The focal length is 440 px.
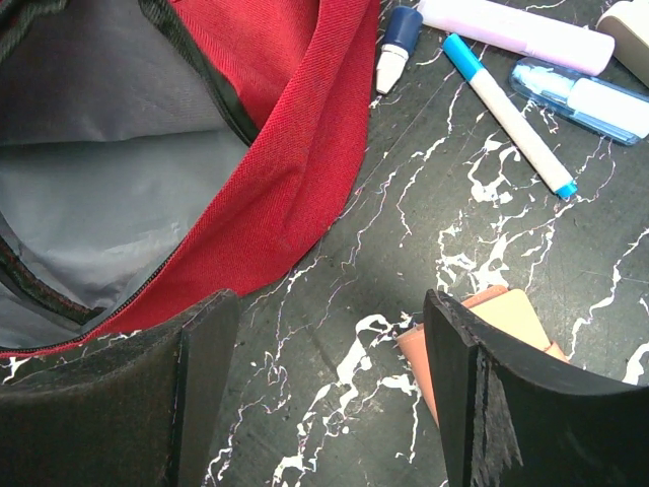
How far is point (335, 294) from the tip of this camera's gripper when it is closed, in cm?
13.3

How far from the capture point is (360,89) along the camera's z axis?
10.20 inches

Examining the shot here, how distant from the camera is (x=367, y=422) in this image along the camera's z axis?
26.9cm

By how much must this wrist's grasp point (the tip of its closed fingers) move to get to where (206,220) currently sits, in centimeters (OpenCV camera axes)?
(-5.3, -2.9, 4.6)

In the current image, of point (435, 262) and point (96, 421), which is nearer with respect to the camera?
point (96, 421)

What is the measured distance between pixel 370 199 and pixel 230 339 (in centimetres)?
16.0

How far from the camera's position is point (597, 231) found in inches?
9.82

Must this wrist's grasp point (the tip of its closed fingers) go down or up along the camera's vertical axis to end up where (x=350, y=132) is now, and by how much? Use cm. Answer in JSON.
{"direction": "up", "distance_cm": 8.6}

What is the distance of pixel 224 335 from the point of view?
137 millimetres

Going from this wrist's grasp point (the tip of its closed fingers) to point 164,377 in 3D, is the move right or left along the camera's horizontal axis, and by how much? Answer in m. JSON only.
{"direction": "left", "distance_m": 0.035}

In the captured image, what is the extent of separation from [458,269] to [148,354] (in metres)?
0.212

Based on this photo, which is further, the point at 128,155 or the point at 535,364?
the point at 128,155

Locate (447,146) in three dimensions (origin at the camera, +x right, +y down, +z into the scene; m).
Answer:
(0.078, -0.061, 0.274)

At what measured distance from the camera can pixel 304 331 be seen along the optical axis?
28.4 centimetres

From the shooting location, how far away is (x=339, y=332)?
27.9 cm

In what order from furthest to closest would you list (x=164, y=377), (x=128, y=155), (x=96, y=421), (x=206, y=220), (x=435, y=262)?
(x=128, y=155) > (x=435, y=262) > (x=206, y=220) > (x=164, y=377) > (x=96, y=421)

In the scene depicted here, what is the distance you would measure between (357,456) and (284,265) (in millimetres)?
126

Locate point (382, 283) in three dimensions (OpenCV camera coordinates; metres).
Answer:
(0.037, 0.025, 0.275)

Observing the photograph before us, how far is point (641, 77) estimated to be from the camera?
24.7cm

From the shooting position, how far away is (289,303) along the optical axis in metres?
0.287

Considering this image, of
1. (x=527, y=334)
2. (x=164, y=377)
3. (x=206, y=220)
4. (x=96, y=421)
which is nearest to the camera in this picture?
(x=96, y=421)

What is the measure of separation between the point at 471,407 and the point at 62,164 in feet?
1.013

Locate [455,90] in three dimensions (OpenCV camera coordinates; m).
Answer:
(0.084, -0.097, 0.276)

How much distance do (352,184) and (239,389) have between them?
0.152 meters

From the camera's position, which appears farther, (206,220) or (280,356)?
(280,356)

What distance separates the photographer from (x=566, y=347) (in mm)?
248

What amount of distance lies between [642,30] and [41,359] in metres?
0.439
